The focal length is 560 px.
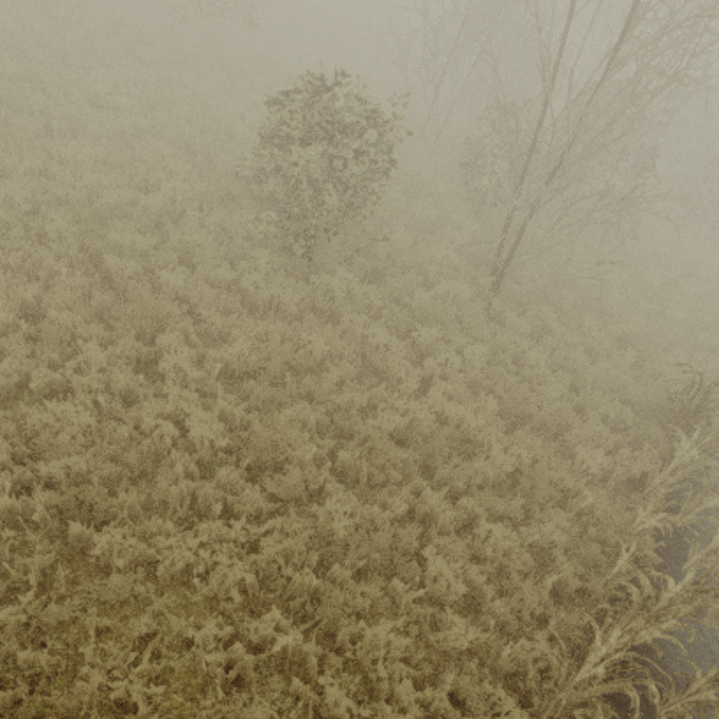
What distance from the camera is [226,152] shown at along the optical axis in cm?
1307

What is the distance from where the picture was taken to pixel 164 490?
6.44 metres

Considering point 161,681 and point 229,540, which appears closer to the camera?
point 161,681

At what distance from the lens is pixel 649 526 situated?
748 centimetres

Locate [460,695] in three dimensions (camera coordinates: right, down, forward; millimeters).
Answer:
(1057, 3504, 5653)

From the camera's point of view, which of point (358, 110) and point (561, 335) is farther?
point (561, 335)

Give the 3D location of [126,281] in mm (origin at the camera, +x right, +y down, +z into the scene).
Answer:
(-3688, -1215, 9075)

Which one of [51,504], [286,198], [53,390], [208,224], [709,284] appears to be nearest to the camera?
[51,504]

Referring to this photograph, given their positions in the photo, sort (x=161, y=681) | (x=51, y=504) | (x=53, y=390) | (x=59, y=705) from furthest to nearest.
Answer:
(x=53, y=390) > (x=51, y=504) > (x=161, y=681) > (x=59, y=705)

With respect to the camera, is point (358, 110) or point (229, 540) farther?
point (358, 110)

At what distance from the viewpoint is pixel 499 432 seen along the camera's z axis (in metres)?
8.63

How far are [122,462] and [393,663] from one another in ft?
12.7

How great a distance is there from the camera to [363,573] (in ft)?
21.5

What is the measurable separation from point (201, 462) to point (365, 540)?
7.58 ft

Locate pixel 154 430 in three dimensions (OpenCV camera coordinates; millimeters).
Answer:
(-2640, 936, 7261)

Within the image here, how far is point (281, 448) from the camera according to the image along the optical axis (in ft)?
22.4

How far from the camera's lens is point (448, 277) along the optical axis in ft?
37.6

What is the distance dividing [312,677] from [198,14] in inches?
706

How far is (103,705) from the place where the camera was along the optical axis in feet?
15.9

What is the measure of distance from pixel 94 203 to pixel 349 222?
5078mm

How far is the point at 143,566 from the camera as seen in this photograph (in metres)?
5.89

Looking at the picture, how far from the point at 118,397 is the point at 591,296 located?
10621 mm

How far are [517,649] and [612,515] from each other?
3.24m
